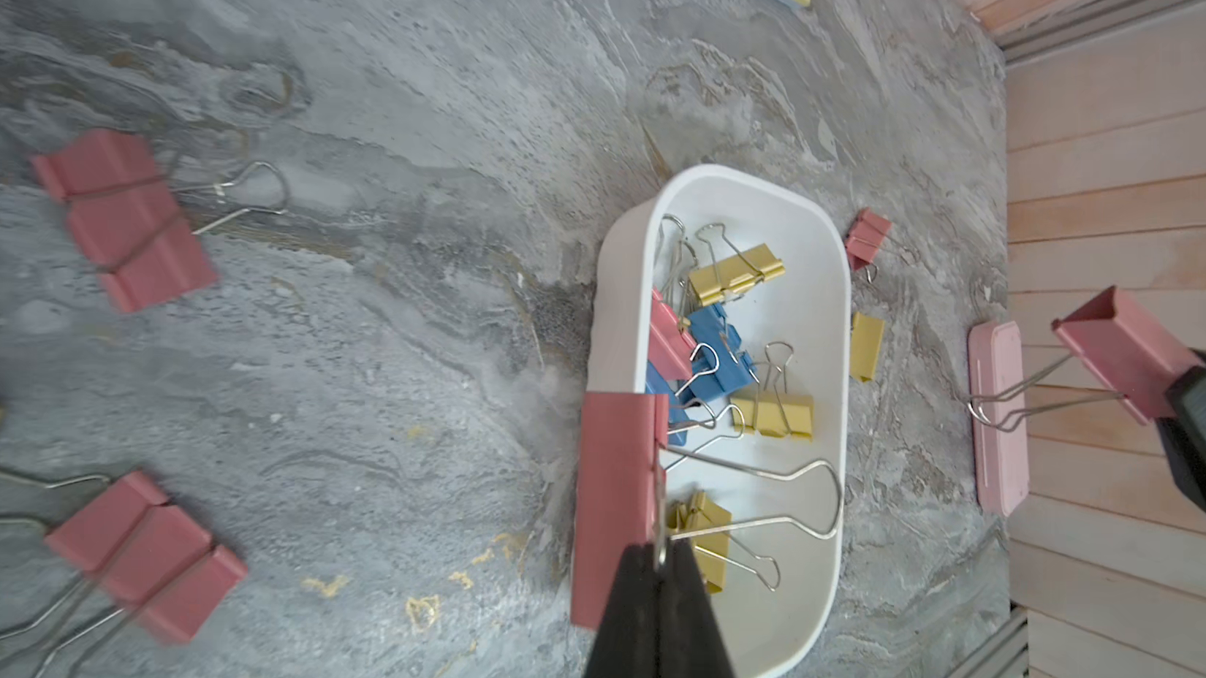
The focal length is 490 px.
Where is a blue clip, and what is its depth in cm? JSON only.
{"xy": [710, 327], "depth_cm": 29.7}
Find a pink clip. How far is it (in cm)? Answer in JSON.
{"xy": [1109, 333], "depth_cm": 18.4}
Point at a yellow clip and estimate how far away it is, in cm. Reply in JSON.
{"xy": [866, 342], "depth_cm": 40.9}
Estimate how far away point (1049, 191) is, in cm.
65.8
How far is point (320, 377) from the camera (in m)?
0.196
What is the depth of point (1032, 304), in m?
0.668
